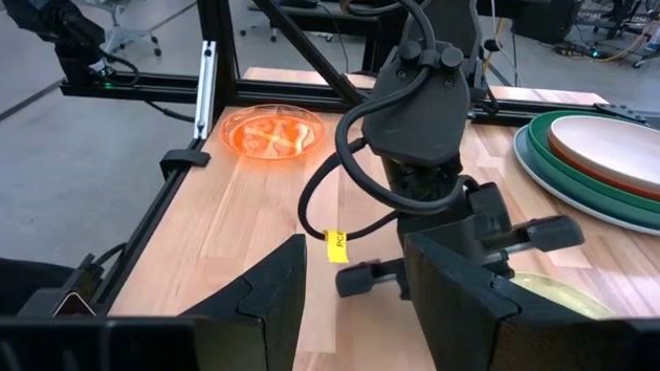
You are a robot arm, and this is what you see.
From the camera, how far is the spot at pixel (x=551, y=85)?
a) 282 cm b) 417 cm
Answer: a
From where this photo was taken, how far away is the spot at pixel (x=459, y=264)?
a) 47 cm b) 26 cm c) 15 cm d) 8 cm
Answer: d
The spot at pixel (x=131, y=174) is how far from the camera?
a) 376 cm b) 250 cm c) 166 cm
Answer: c
